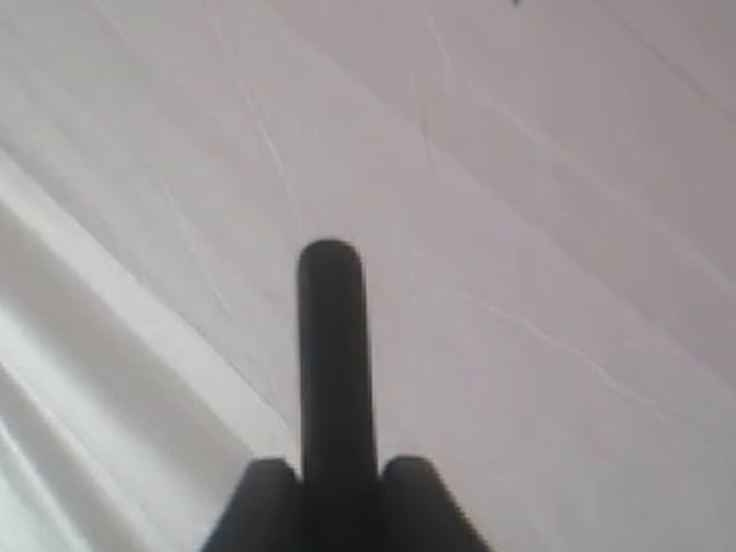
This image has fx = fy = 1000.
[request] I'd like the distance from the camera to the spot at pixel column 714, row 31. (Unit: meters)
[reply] The spot at pixel column 714, row 31 sits about 0.438 m away.
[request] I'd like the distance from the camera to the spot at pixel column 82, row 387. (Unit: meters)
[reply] The spot at pixel column 82, row 387 sits about 0.922 m away.
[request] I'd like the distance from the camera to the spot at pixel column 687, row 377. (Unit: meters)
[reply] The spot at pixel column 687, row 377 sits about 0.520 m away.
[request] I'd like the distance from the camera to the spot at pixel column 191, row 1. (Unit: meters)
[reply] The spot at pixel column 191, row 1 sits about 0.620 m away.
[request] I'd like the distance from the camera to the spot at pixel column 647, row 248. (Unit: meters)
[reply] The spot at pixel column 647, row 248 sits about 0.502 m away.
